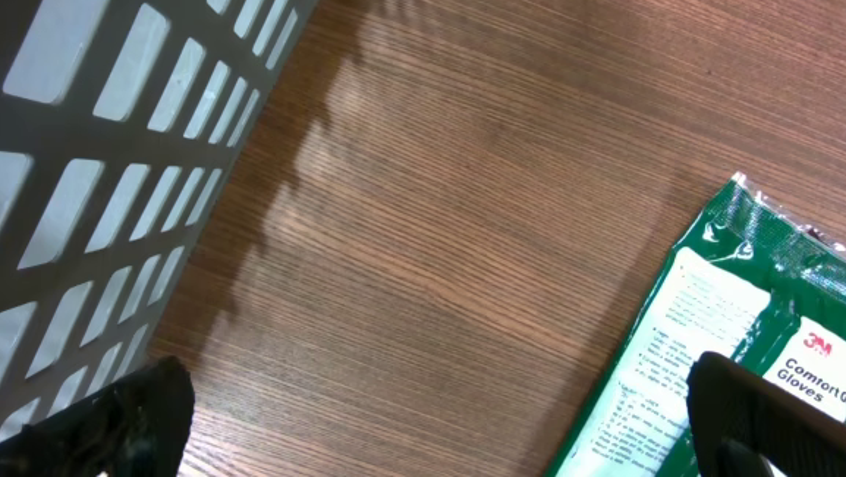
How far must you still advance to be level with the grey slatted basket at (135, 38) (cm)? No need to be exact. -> about 4 cm
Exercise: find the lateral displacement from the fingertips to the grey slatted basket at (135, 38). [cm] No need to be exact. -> left: 7 cm
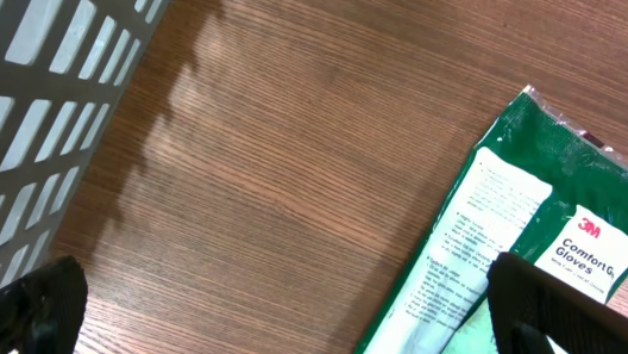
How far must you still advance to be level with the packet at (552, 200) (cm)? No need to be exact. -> about 13 cm
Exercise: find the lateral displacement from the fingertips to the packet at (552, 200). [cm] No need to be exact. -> right: 17 cm
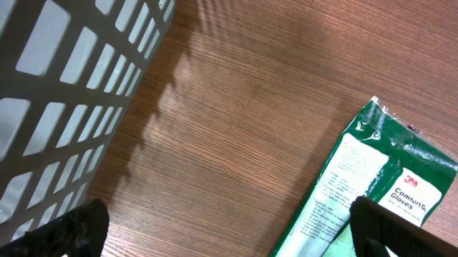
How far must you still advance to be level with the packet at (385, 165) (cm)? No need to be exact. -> about 13 cm
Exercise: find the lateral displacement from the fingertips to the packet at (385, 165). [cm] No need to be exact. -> right: 17 cm
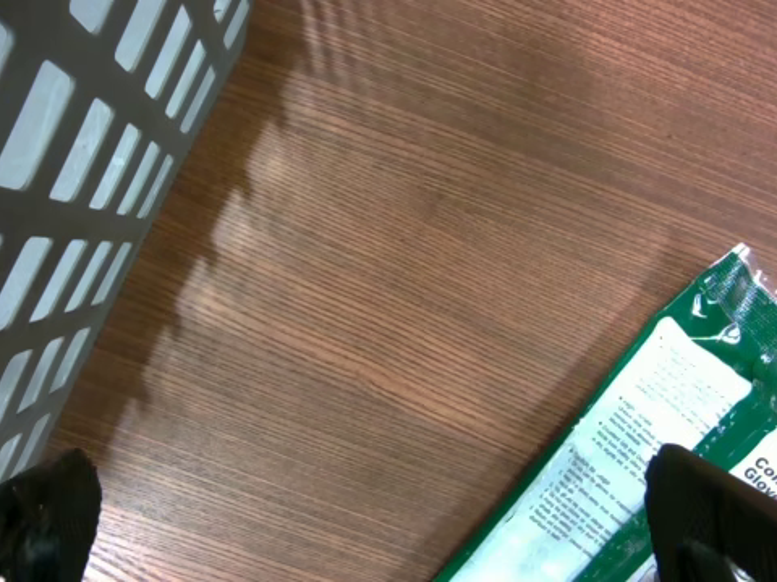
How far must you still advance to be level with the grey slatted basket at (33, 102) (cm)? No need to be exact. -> about 4 cm
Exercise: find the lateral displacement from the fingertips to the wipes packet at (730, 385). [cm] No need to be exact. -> right: 17 cm
